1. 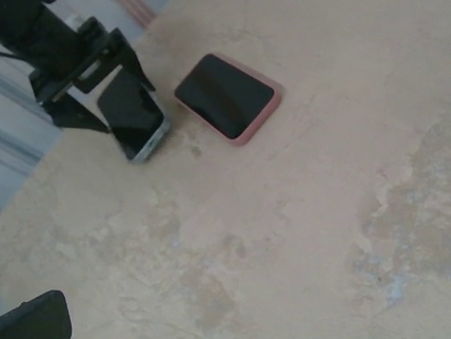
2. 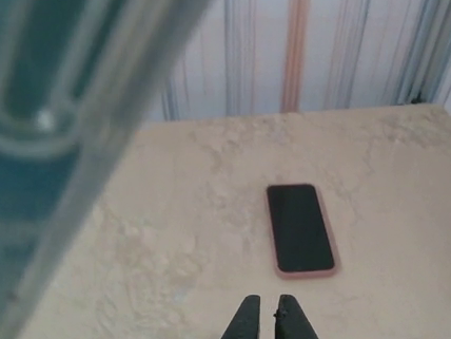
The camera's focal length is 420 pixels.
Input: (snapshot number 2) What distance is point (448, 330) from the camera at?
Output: 42.5 cm
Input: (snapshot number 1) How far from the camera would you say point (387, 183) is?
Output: 32.3 cm
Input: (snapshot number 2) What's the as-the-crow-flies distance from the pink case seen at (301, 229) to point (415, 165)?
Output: 23.6 cm
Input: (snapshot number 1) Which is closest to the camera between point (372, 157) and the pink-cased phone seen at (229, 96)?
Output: point (372, 157)
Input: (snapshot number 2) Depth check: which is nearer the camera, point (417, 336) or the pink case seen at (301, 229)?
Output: point (417, 336)
